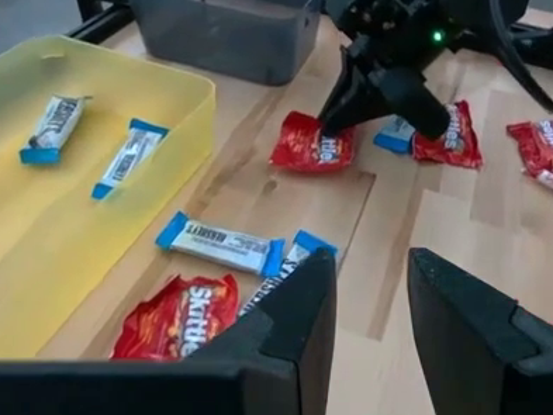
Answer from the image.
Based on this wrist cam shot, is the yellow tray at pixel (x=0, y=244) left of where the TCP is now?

Yes.

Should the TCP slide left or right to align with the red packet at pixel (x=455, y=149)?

Right.

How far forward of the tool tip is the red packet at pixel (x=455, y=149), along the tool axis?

0.330 m.

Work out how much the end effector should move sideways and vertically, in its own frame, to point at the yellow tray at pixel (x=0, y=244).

0.254 m left, 0.097 m down.

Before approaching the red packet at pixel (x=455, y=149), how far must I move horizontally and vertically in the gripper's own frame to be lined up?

0.107 m right, 0.061 m down.

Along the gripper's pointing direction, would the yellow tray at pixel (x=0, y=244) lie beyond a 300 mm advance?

No.

